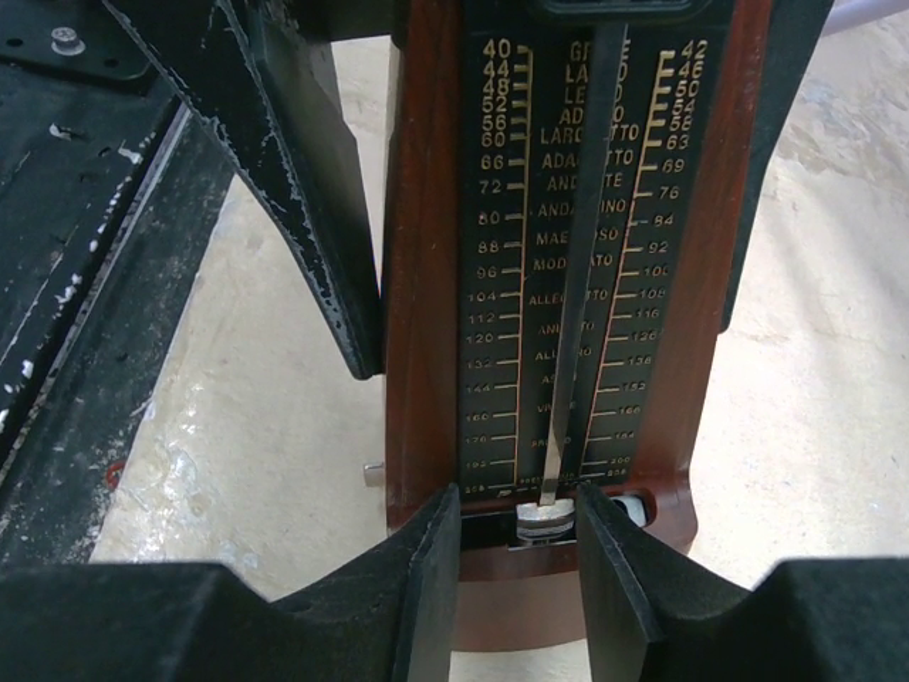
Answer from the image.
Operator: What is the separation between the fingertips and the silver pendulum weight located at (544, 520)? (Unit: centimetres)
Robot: ~0.8 centimetres.
